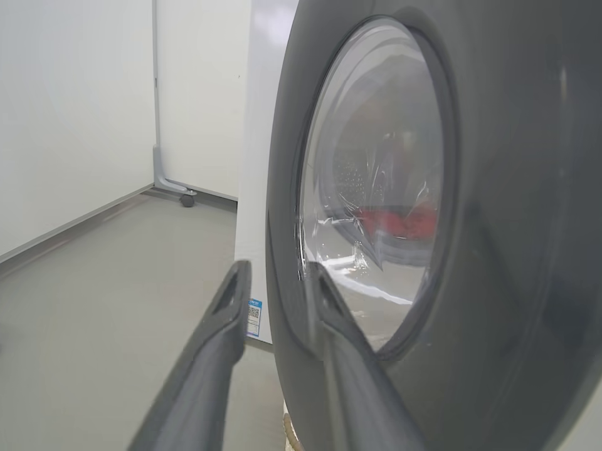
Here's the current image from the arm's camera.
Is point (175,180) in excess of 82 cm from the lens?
yes

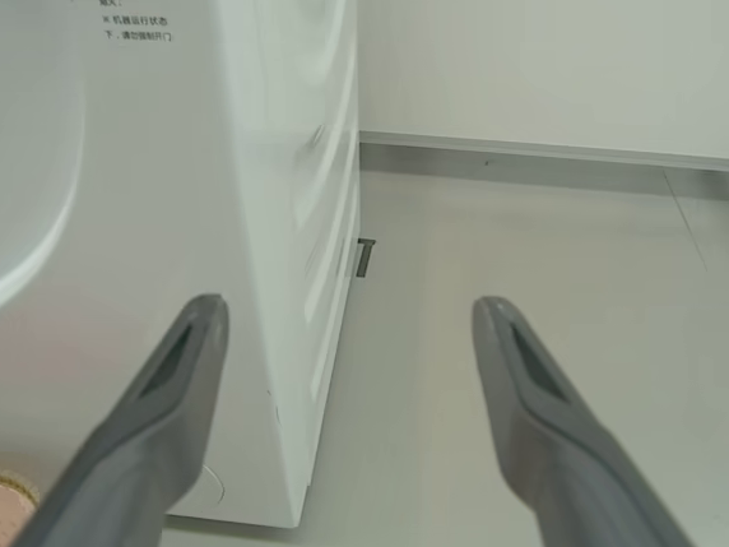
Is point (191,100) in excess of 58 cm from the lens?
no

